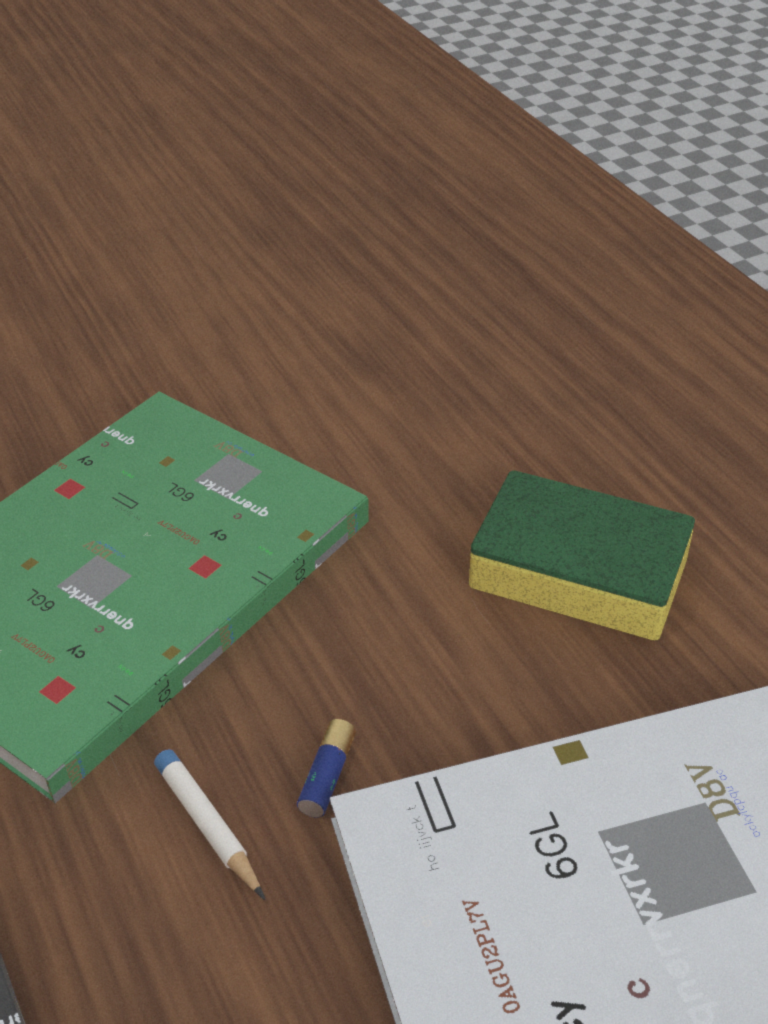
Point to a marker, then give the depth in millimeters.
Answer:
(206, 818), 609 millimeters

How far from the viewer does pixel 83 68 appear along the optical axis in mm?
1245

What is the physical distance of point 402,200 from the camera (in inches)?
41.48

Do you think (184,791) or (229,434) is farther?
(229,434)

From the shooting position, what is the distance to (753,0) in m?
3.613

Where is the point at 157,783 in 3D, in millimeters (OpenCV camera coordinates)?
(-111, 133, 637)

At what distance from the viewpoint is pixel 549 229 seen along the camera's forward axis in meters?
1.018

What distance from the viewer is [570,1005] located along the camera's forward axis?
53.2cm

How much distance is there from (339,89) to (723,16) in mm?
2696

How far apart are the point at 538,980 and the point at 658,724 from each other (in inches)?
5.93

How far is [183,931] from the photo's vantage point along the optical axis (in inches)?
22.78

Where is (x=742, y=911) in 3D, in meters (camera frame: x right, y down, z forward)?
(0.156, 0.174, 0.563)

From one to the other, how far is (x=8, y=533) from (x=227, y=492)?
4.99 inches

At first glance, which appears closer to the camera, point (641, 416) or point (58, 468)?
point (58, 468)

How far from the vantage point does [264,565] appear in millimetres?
720

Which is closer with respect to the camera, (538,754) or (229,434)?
(538,754)

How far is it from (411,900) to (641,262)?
57.7 cm

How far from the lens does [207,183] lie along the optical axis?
1077 mm

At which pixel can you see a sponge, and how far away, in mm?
(581, 553), 705 mm
